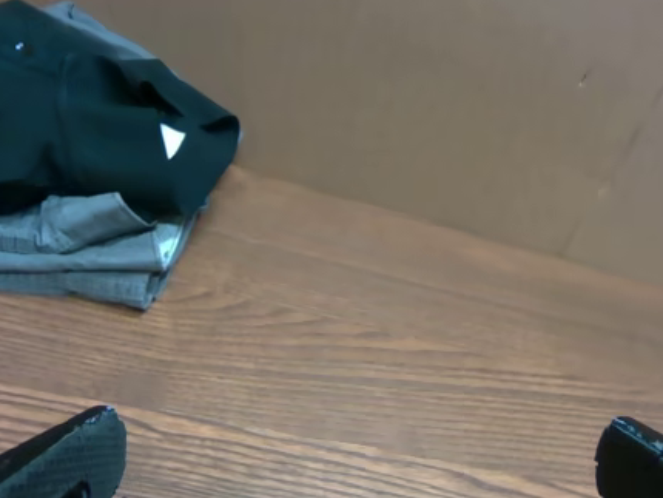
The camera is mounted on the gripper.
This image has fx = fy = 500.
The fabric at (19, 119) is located thirty-five centimetres from the end effector's fingertips.
